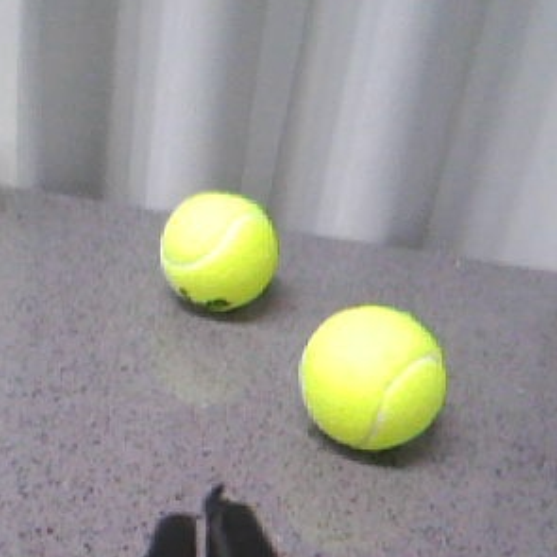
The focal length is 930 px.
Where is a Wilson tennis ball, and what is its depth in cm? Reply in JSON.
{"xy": [219, 250], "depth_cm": 50.9}
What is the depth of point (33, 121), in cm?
64.5
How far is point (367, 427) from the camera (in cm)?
41.4
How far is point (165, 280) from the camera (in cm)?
57.2
